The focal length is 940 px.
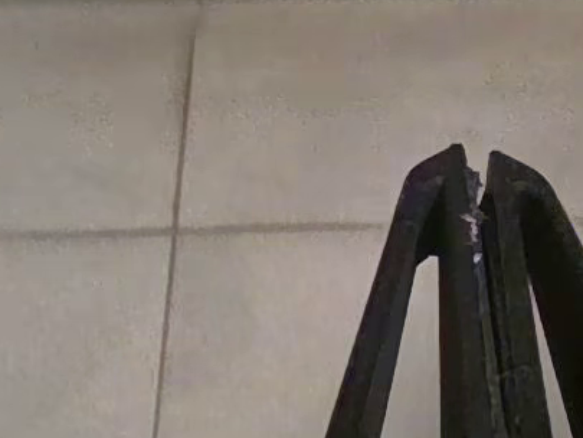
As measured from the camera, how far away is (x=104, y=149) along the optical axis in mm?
865

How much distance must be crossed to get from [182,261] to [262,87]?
0.18m

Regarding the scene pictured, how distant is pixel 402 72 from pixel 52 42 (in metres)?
0.33

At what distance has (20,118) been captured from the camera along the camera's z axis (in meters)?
0.89

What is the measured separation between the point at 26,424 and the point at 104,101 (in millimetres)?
297

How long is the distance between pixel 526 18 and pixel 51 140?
0.45 meters

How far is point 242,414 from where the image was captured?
0.75 metres

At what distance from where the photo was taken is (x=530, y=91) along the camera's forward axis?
840 mm

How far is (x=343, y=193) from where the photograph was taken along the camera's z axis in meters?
0.82

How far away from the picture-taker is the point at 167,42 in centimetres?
90.7

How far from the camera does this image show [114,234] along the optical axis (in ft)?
2.72

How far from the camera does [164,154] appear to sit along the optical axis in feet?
2.81

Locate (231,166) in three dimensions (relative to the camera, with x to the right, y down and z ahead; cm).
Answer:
(-5.2, -4.7, 84.4)

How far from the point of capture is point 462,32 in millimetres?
875

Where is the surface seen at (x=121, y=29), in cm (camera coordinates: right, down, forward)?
(-16.0, -18.0, 91.9)

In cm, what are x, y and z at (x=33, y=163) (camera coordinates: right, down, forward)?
(-22.7, -5.0, 86.7)
